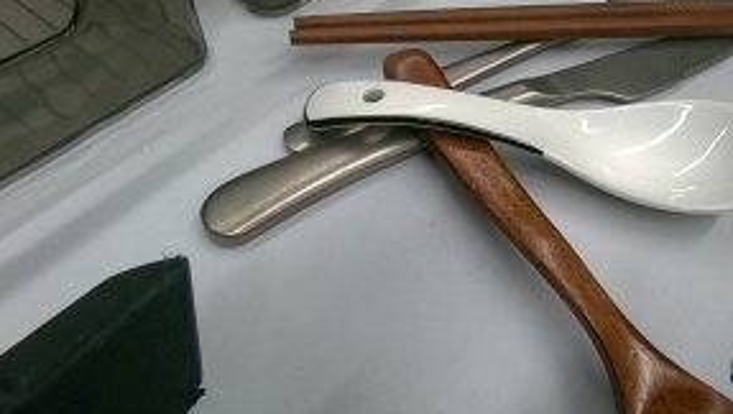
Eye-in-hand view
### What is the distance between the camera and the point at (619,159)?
151 millimeters

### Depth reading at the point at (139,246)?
151 millimeters

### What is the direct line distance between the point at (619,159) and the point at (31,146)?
164 millimeters

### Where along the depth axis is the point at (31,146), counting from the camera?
163 millimeters

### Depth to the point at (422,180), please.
163 millimeters

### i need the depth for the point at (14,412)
54 millimeters

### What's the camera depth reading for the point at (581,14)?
193 millimeters

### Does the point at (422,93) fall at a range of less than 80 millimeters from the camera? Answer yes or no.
no

